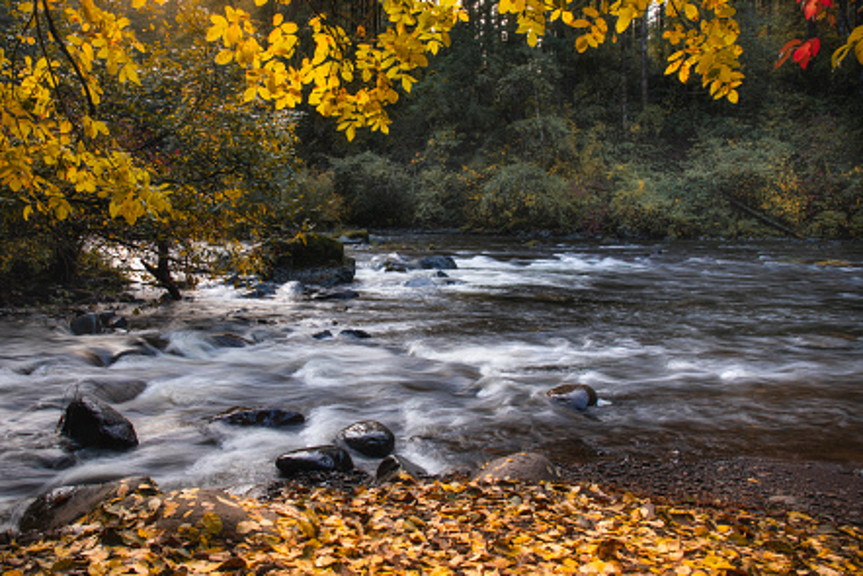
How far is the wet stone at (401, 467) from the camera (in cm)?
425.2
